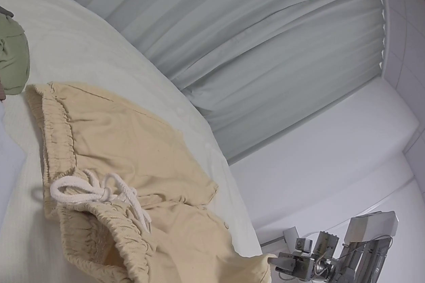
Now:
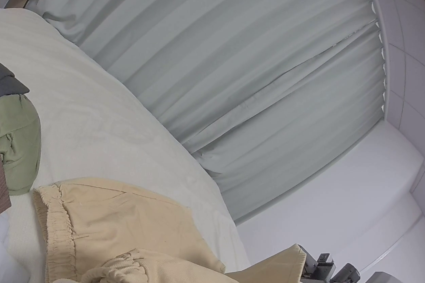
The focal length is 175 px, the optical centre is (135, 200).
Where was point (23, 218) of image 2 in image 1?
[17, 111]
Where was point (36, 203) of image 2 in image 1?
[29, 100]
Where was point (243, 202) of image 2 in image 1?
[234, 141]
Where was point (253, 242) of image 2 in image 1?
[245, 182]
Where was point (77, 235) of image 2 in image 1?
[73, 120]
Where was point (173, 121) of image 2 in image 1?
[160, 57]
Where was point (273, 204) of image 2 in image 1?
[265, 145]
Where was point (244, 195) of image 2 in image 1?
[235, 134]
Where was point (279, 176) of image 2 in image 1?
[271, 116]
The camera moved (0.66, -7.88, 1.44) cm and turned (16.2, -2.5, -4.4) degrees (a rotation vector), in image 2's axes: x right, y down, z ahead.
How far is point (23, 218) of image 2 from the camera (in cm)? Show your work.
Same point in image 1: (17, 111)
Lens distortion: too large to triangulate
Depth by eye: about 17.0 cm
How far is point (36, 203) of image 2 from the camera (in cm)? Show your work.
Same point in image 1: (29, 100)
Lens distortion: too large to triangulate
Depth by eye: about 18.6 cm
